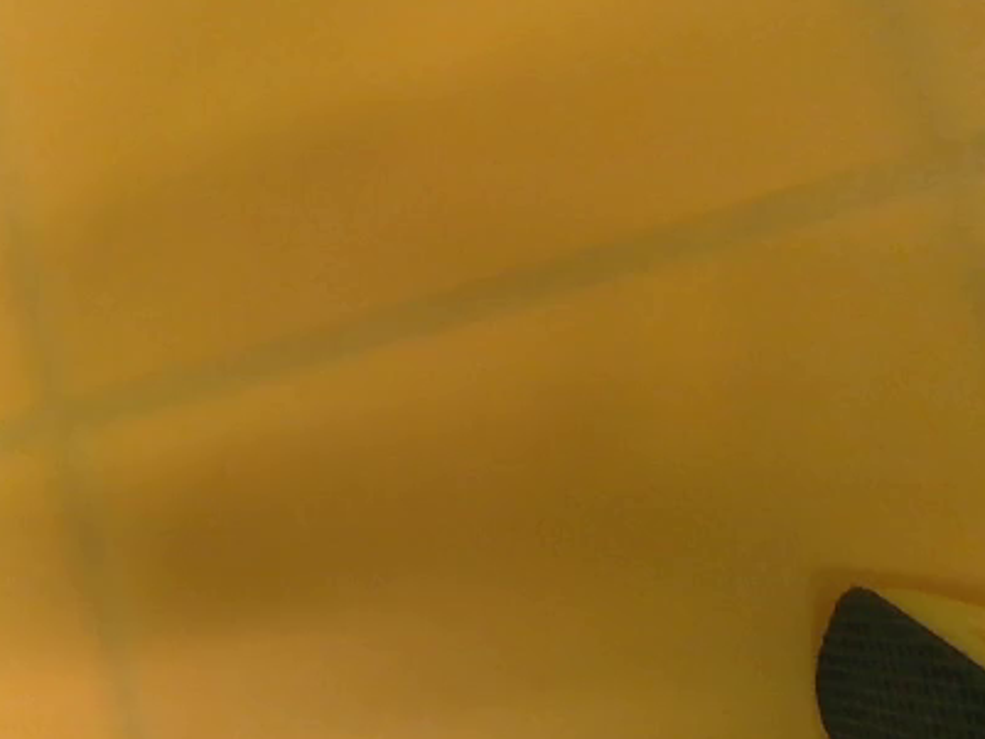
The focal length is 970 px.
Am I to the right of the thin orange-yellow paper sheet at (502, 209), meaning I should slide left? No
Approach-axis distance from fingertips to the thin orange-yellow paper sheet, please. In inches, please. Number only. 1.2
